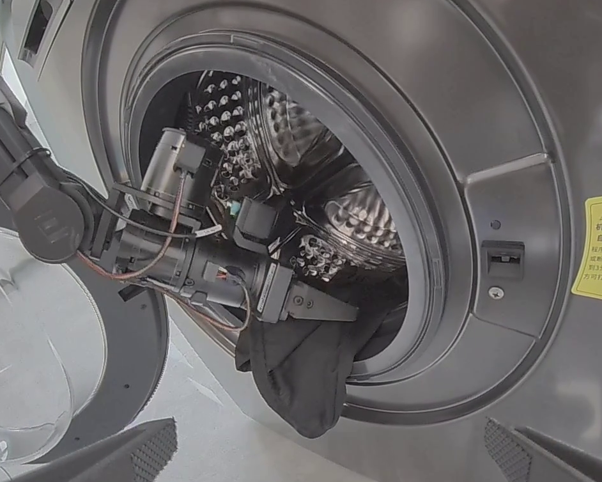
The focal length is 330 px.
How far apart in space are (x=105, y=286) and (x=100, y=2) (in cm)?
29.2

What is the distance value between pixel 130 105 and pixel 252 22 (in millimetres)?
149

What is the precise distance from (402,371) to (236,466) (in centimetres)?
49.7

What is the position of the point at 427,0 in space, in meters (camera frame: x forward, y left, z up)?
(0.106, -0.047, 0.093)

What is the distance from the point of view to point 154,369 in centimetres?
41.4

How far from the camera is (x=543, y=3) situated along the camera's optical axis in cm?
8.0

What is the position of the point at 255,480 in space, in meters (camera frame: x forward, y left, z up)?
(0.524, 0.090, -0.440)

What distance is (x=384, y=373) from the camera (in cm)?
26.0

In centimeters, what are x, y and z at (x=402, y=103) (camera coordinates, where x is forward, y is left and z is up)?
(14.2, -4.6, 6.3)

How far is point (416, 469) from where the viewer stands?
1.088 feet

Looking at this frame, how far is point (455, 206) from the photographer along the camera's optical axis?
0.153 meters

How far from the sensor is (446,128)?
136 mm

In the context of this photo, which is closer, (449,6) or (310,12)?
(449,6)

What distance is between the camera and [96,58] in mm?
248

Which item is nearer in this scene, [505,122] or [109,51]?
[505,122]

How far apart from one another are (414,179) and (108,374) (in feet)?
1.370

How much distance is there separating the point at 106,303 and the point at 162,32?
30.5 cm

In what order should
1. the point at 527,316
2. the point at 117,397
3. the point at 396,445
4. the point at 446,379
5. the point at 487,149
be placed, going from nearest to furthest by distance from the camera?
the point at 487,149 < the point at 527,316 < the point at 446,379 < the point at 396,445 < the point at 117,397

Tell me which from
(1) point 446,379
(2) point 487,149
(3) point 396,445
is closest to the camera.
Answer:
(2) point 487,149

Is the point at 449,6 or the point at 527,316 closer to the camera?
the point at 449,6

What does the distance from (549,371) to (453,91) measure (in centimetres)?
16.8

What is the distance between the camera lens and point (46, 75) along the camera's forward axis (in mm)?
313

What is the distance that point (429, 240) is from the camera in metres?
0.168
